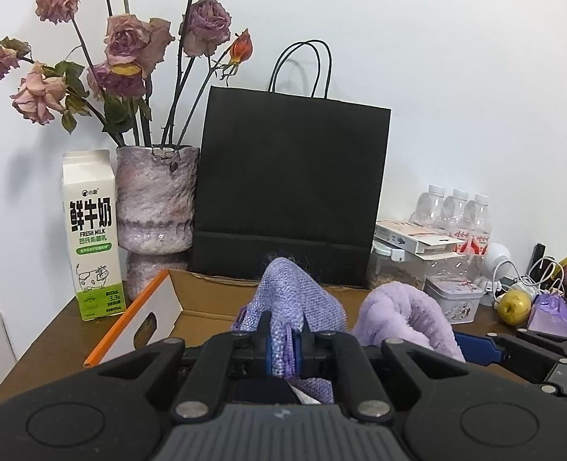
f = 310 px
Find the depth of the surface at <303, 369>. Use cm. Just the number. 9
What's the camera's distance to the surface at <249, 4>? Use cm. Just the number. 43
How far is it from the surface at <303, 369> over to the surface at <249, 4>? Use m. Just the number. 0.55
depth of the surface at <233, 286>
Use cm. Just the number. 42
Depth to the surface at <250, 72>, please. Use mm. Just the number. 465
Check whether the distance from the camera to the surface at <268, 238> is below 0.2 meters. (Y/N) N.
